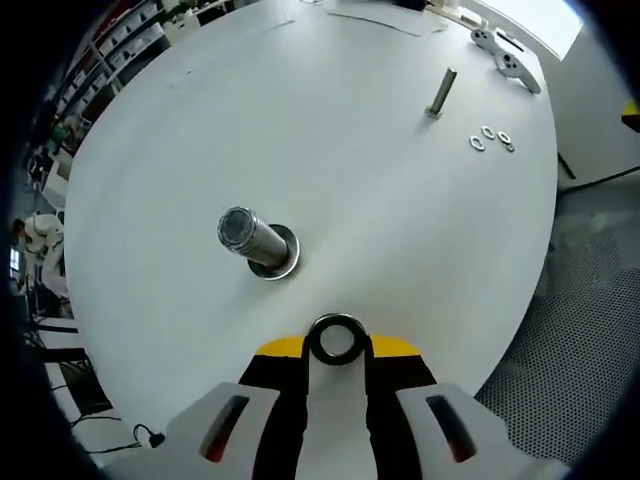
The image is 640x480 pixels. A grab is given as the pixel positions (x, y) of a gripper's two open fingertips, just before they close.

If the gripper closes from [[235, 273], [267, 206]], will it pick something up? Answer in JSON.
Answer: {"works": true}

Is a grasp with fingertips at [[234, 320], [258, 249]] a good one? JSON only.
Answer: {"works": false, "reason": "finger_hits_object"}

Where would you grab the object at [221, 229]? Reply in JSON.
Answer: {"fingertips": [[229, 295], [300, 195]]}

